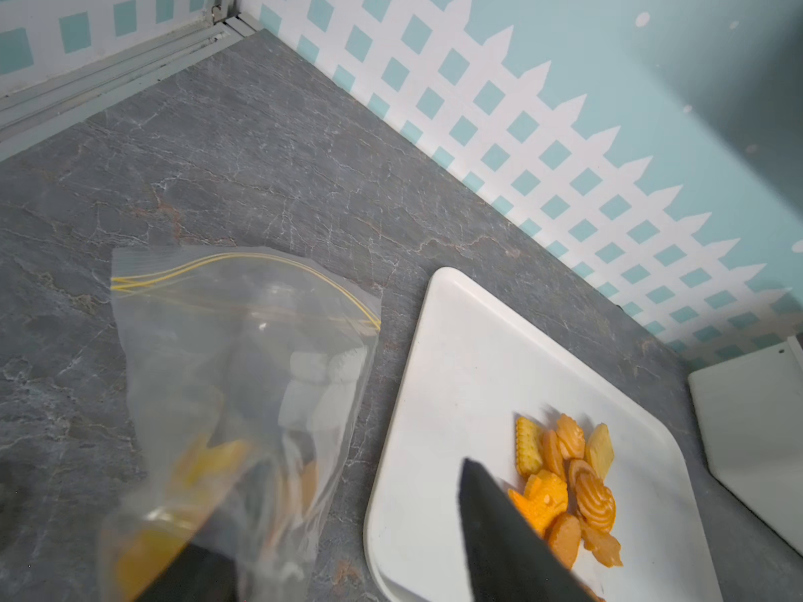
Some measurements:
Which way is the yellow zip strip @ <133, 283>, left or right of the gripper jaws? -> Left
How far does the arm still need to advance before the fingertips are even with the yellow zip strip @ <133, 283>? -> 5.2in
